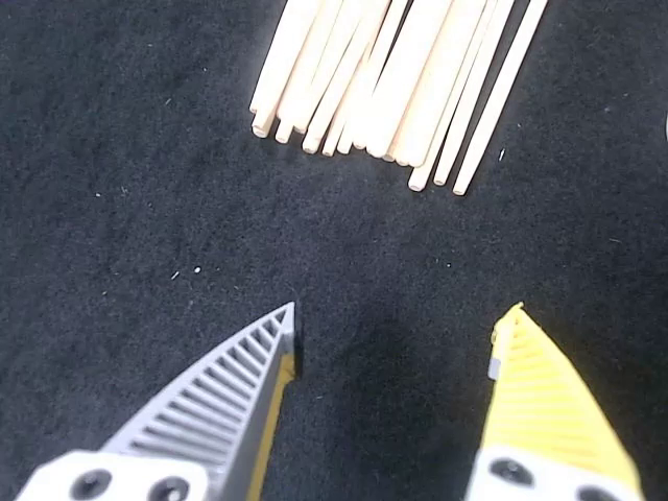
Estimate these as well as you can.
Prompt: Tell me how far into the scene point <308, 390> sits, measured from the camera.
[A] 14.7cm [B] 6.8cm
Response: [A] 14.7cm

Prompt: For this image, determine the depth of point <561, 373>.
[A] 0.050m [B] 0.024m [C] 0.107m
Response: [C] 0.107m

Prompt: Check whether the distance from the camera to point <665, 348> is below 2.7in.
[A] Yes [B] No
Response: [B] No

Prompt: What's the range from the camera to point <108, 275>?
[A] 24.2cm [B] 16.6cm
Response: [B] 16.6cm

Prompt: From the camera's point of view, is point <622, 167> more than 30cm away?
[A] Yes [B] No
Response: [B] No

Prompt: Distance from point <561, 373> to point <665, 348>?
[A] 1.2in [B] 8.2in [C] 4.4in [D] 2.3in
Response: [D] 2.3in

